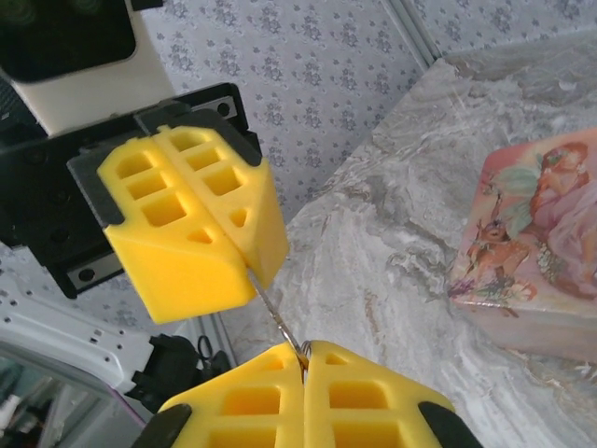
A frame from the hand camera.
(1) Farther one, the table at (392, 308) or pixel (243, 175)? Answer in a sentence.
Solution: Of the table at (392, 308) and pixel (243, 175), the one sitting further away is the table at (392, 308).
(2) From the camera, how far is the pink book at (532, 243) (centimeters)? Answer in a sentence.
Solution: Looking through the camera, the pink book at (532, 243) is about 28.1 centimeters away.
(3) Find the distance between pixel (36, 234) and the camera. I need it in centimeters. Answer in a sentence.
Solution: In this image, the depth of pixel (36, 234) is roughly 13.0 centimeters.
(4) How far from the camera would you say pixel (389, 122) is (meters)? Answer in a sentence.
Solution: From where the picture was taken, pixel (389, 122) is about 0.745 meters away.
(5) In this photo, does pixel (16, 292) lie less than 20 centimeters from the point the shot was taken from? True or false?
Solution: false
